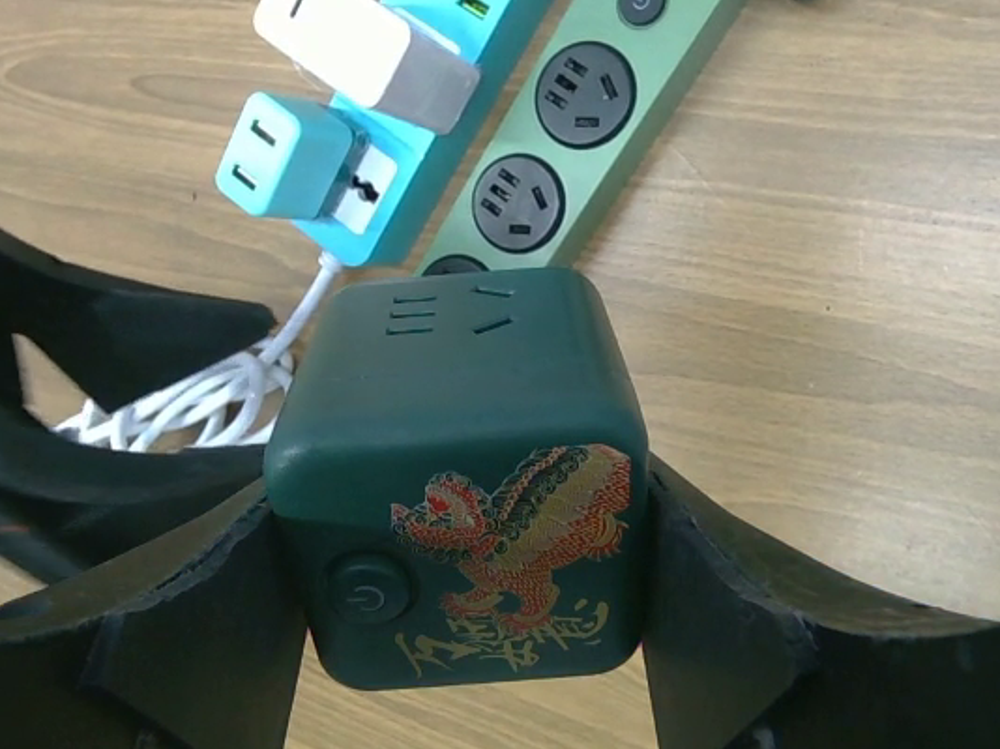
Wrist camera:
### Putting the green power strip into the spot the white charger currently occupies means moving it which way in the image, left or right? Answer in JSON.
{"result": "left"}

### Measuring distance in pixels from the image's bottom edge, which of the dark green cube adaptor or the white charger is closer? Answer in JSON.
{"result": "the dark green cube adaptor"}

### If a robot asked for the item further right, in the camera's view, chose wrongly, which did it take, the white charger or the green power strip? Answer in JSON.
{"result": "the white charger"}

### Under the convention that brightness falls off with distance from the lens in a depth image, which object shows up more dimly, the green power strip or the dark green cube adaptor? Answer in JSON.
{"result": "the green power strip"}

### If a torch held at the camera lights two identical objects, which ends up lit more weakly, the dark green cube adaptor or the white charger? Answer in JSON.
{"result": "the white charger"}

